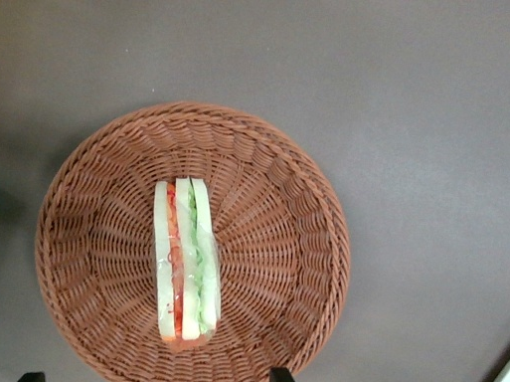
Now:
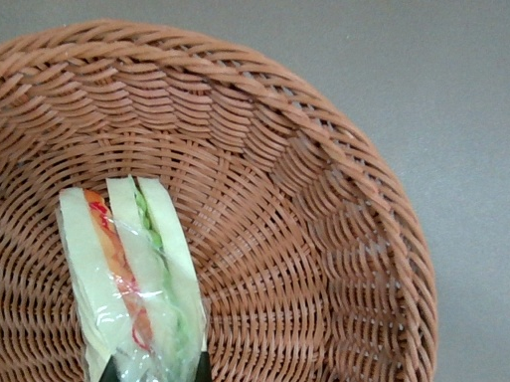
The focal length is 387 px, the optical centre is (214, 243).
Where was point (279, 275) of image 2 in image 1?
[271, 230]
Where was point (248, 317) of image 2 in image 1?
[252, 254]
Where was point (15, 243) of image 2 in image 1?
[125, 211]
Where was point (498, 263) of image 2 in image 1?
[403, 227]
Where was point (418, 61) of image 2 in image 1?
[354, 108]
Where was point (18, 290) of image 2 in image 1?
[125, 237]
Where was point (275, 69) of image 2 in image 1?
[267, 126]
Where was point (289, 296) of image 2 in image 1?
[276, 243]
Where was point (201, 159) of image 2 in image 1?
[228, 165]
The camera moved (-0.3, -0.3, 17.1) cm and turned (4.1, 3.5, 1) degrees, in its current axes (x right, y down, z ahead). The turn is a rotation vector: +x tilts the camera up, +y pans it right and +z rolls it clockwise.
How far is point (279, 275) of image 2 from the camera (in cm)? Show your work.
Match in image 1: (271, 230)
Lens distortion: small
With the camera's turn undone = (271, 230) rotated by (-4.1, -3.5, -1) degrees = (247, 257)
Disparity in x = 247 - 279 = -32 px
Pixels from centre = 247 - 214 = 33 px
Depth = (focal length * move right - pixels from centre * move ahead) / disparity = (387 * (-0.3) - 33 * 17.1) / (-32) = (-116.1 - 564.3) / (-32) = -680.4 / (-32) = 21.3 cm
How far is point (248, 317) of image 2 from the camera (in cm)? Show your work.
Match in image 1: (252, 254)
Lens distortion: small
With the camera's turn undone = (252, 254) rotated by (-4.1, -3.5, -1) degrees = (229, 281)
Disparity in y = 281 - 317 = -36 px
Pixels from centre = 281 - 243 = 38 px
Depth = (focal length * move down - pixels from centre * move ahead) / disparity = (387 * (-0.3) - 38 * 17.1) / (-36) = (-116.1 - 649.8) / (-36) = -765.9 / (-36) = 21.3 cm
